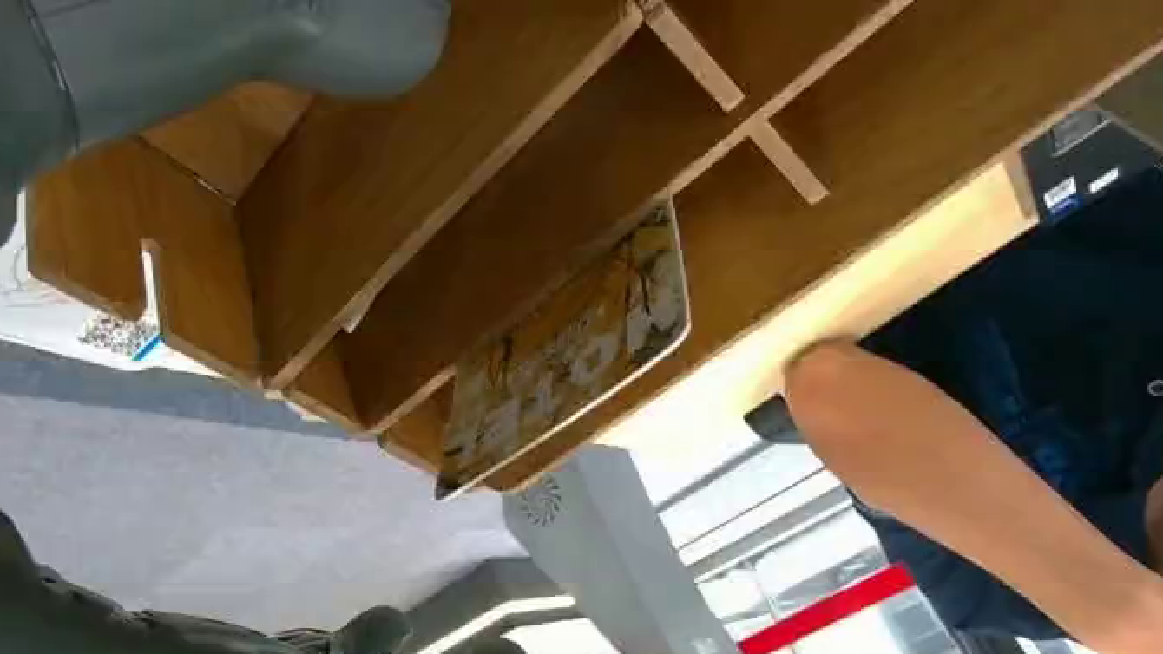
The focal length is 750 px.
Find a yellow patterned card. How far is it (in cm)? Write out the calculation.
Position in the image: (566, 347)
Edges: (442, 453), (682, 264)
Span in pixels = sqrt((682 - 442)^2 + (453 - 264)^2) = 305 px
Actual span: about 5.4 cm
Depth = focal length * actual span / span in pixels = 750 * 5.4 / 305 = 13.3 cm
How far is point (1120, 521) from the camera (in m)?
0.54
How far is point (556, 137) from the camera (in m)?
0.14
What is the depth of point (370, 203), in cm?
14.3
